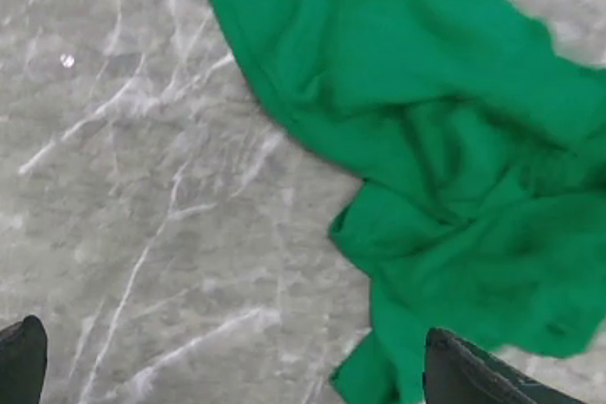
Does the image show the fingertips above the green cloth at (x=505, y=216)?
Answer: no
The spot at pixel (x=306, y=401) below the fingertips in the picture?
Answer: yes
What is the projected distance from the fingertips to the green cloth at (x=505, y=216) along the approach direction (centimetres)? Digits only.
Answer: 22.7
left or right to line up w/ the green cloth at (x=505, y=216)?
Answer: right
